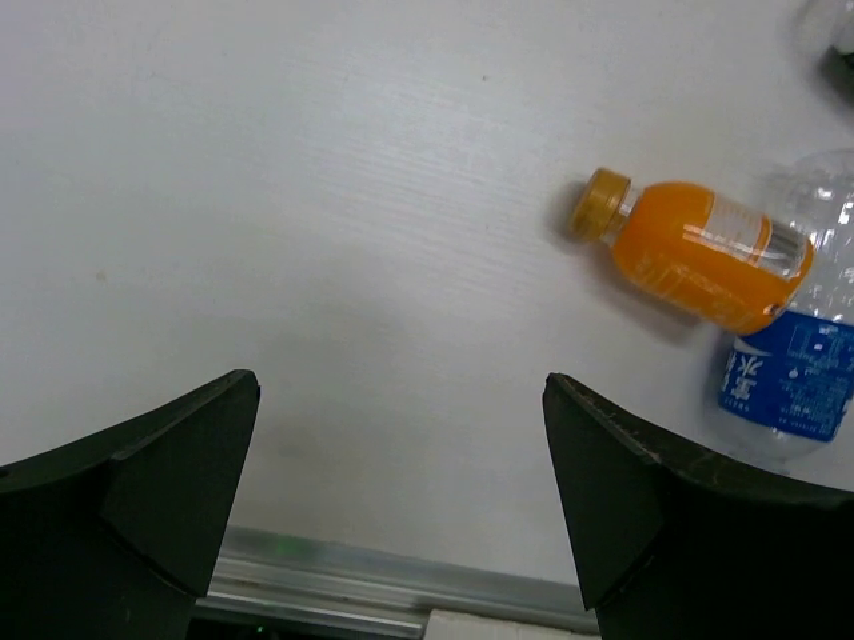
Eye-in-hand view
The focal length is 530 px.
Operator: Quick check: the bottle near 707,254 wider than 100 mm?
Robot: no
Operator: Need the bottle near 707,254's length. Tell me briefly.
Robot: 117 mm.
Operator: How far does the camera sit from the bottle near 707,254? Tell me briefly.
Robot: 269 mm from the camera.
